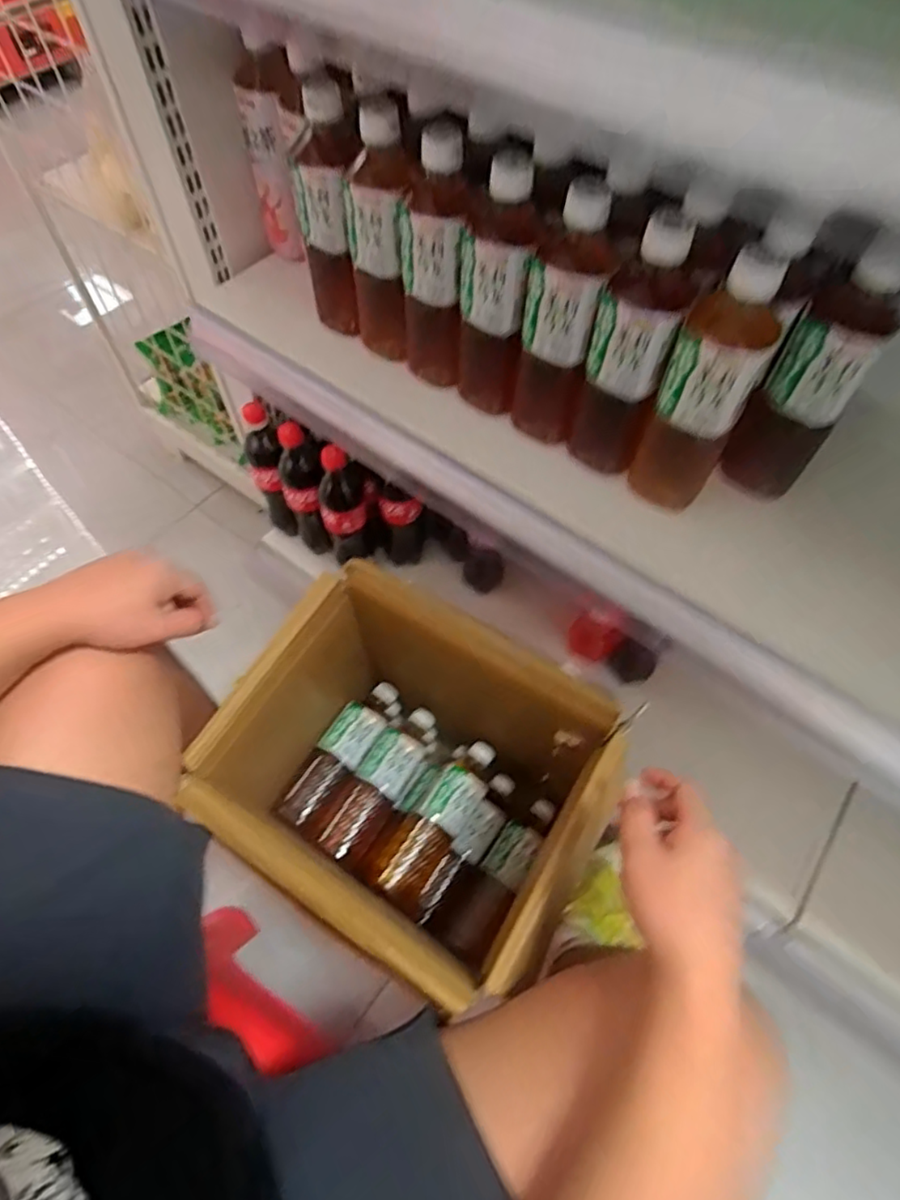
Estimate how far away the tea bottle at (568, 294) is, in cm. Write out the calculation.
Edges: (595, 177), (526, 435)
Actual size ≈ 21.6 cm
Apparent size = √((595 - 526)² + (435 - 177)²) = 267 px
Focal length ≈ 620 px
Distance from the camera = focal length × actual size / apparent size = 620 × 21.6 / 267 = 50.2 cm
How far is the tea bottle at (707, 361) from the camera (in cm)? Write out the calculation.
Edges: (772, 254), (647, 502)
Actual size ≈ 21.0 cm
Apparent size = √((772 - 647)² + (502 - 254)²) = 278 px
Distance from the camera = focal length × actual size / apparent size = 620 × 21.0 / 278 = 46.8 cm
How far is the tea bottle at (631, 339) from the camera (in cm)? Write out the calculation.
Edges: (681, 210), (584, 464)
Actual size ≈ 21.5 cm
Apparent size = √((681 - 584)² + (464 - 210)²) = 272 px
Distance from the camera = focal length × actual size / apparent size = 620 × 21.5 / 272 = 49.0 cm
